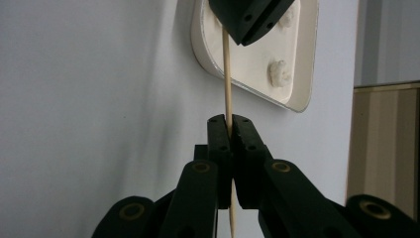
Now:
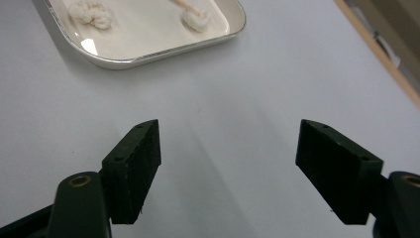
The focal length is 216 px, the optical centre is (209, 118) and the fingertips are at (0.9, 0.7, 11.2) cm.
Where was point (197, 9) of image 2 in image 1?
[286, 69]
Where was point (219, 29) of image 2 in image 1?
[284, 94]
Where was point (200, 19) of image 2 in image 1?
[283, 78]
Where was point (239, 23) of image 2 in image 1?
[300, 103]
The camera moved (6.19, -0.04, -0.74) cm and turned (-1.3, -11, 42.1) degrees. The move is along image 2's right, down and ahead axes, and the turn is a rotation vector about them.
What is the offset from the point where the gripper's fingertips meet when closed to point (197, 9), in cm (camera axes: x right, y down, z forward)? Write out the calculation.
Match in image 1: (286, 69)
Lens distortion: small
With the camera's turn undone = (286, 69) rotated by (1.3, 11, -42.1) degrees = (273, 3)
Shift in x = 273 - 197 = 76 px
Pixels from centre = 273 - 209 = 64 px
Depth = (focal length * move right - pixels from centre * move ahead) / shift = (216 * 6.19 - 64 * (-0.74)) / 76 = (1337.04 - (-47.36)) / 76 = 1384.4 / 76 = 18.2 cm
Right of the camera = (x - centre x) * depth / focal length = (197 - 209) * 18.2 / 216 = -1.0 cm
Down from the camera = (y - centre y) * depth / focal length = (9 - 118) * 18.2 / 216 = -9.2 cm
Offset = (right, down, depth) - fingertips = (-1.0, -9.2, 18.2) - (0.9, 0.7, 11.2) = (-1.9, -9.9, 7.0) cm
Between the fingers? no
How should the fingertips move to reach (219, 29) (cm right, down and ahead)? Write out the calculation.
Match in image 1: (284, 94)
Lens distortion: small
With the camera's turn undone = (284, 94) rotated by (1.3, 11, -42.1) degrees = (289, 24)
Shift in x = 289 - 219 = 70 px
Pixels from centre = 289 - 209 = 80 px
Depth = (focal length * move right - pixels from centre * move ahead) / shift = (216 * 6.19 - 80 * (-0.74)) / 70 = (1337.04 - (-59.2)) / 70 = 1396.24 / 70 = 19.9 cm
Right of the camera = (x - centre x) * depth / focal length = (219 - 209) * 19.9 / 216 = 0.9 cm
Down from the camera = (y - centre y) * depth / focal length = (29 - 118) * 19.9 / 216 = -8.2 cm
Offset = (right, down, depth) - fingertips = (0.9, -8.2, 19.9) - (0.9, 0.7, 11.2) = (0.0, -8.9, 8.7) cm
Between the fingers? no
